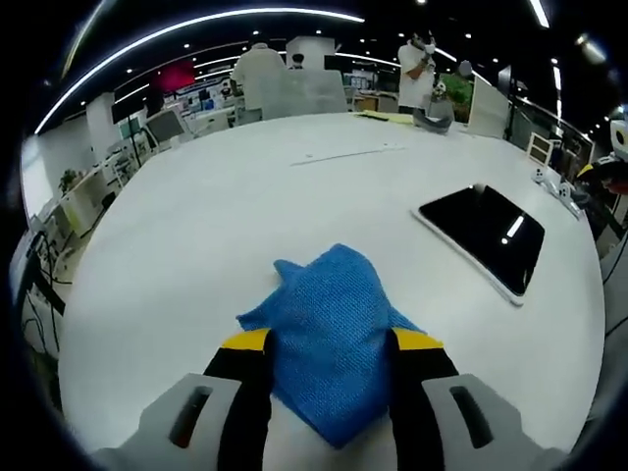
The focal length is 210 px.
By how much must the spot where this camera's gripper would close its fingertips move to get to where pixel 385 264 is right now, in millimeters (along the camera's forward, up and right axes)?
(51, 29, 54)

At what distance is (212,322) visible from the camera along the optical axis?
13.3cm

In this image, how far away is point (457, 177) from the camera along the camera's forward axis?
327mm

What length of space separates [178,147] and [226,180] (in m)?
0.58

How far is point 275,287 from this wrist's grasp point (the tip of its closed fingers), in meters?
0.05

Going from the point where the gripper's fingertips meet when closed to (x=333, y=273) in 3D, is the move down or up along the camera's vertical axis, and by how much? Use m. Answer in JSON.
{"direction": "up", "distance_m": 0.030}

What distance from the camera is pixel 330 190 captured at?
27.2 centimetres

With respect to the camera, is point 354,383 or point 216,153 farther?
point 216,153

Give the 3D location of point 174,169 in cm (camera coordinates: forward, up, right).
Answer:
(40.9, 18.4, -39.3)

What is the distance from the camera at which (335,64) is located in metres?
2.83

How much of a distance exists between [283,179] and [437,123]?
699mm

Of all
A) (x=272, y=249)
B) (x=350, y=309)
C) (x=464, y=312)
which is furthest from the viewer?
(x=272, y=249)

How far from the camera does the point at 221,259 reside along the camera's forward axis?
0.597 ft

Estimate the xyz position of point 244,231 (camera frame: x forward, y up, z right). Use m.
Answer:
(0.213, 0.010, -0.088)

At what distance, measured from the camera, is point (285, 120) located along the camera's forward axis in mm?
751

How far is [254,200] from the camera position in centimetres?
25.9

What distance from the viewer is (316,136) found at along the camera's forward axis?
1.628 ft

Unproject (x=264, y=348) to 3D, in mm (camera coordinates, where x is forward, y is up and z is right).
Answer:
(88, -53, -30)

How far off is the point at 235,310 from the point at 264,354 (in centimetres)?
7.2

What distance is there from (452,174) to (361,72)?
634.6 centimetres

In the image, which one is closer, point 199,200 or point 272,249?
point 272,249

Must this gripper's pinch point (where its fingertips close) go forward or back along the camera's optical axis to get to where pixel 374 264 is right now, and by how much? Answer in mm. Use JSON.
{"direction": "forward", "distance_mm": 52}

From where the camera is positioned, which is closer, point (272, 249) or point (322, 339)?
point (322, 339)

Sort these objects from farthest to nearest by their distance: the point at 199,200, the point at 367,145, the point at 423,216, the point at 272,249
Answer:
the point at 367,145, the point at 199,200, the point at 423,216, the point at 272,249

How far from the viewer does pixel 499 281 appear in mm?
146

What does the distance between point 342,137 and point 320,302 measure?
1.578 feet

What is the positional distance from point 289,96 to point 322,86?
19.2 cm
